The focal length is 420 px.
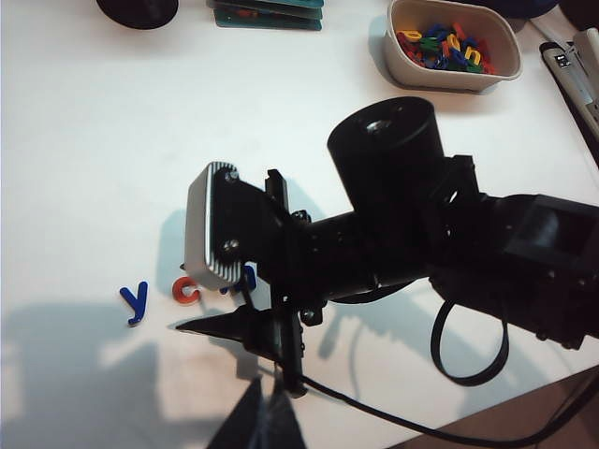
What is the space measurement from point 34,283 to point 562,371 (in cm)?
53.1

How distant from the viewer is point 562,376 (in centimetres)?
46.7

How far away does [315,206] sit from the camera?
44.9 cm

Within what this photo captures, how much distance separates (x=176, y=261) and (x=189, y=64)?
0.220 metres

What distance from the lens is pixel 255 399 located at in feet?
0.287

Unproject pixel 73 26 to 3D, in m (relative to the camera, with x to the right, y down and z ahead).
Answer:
(-0.239, -0.203, 0.435)

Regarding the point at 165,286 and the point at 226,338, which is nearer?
the point at 226,338

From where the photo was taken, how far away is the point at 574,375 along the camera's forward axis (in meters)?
0.476

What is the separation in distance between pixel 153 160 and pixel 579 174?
1.800 ft

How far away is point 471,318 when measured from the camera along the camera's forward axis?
1.501 ft

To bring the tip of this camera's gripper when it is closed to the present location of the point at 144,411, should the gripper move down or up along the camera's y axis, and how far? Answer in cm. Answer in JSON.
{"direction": "down", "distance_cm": 11.1}

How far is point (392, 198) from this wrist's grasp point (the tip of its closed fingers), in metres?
0.159

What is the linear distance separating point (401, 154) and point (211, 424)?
275 mm

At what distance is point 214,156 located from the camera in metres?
0.434

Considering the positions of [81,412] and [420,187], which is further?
[81,412]

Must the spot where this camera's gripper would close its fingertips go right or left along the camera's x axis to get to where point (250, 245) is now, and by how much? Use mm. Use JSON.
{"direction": "left", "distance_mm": 23}

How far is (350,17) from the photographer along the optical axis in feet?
1.818

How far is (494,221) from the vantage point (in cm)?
24.6

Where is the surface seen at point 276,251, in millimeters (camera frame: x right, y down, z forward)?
(-21, 17, 281)

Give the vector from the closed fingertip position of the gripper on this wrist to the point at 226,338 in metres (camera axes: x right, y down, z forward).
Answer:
(-0.049, 0.043, 0.211)

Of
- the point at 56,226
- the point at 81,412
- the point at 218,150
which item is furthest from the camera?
the point at 218,150

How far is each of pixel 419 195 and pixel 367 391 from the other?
24.2cm

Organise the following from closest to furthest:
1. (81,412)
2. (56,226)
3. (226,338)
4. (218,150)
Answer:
(226,338) → (81,412) → (56,226) → (218,150)

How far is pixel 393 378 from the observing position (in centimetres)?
41.1

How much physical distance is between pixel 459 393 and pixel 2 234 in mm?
441

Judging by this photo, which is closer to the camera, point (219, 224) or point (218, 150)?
point (219, 224)

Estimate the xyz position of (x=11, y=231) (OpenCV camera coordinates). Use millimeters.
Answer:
(-248, 5, 357)
